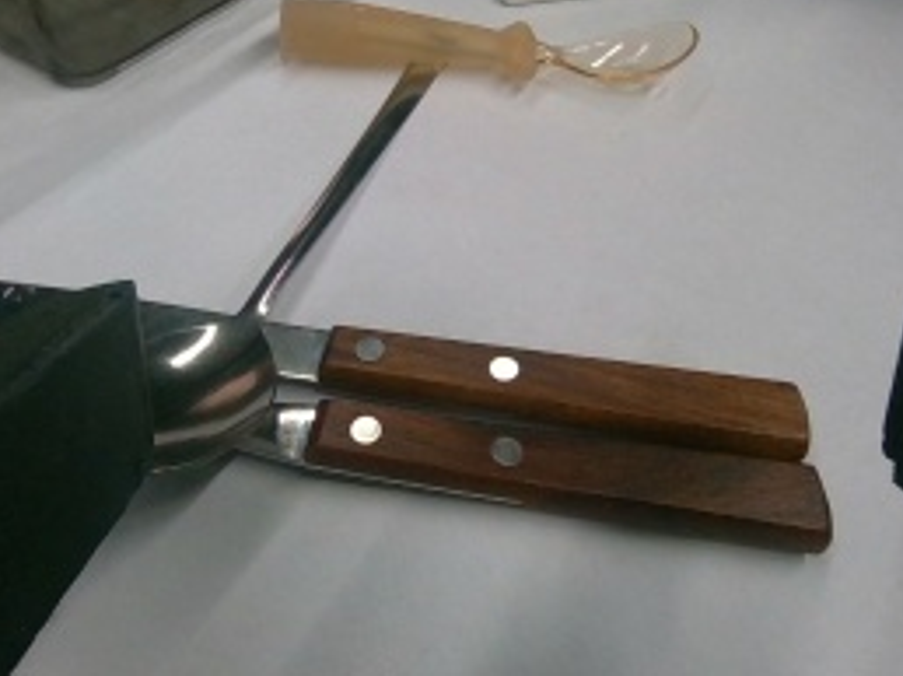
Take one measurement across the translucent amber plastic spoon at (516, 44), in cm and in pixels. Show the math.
Actual size ≈ 13.6 cm
Edge pixels: (280, 29), (685, 56)
Apparent size = √((685 - 280)² + (56 - 29)²) = 406 px
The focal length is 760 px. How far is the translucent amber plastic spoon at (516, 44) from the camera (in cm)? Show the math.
Depth = focal length · actual size / apparent size = 760 · 13.6 / 406 = 25.5 cm
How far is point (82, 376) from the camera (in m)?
0.073
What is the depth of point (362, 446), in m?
0.141
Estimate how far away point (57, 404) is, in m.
0.069
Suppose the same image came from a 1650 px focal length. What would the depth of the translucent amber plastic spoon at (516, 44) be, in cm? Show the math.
Depth = focal length · actual size / apparent size = 1650 · 13.6 / 406 = 55.3 cm
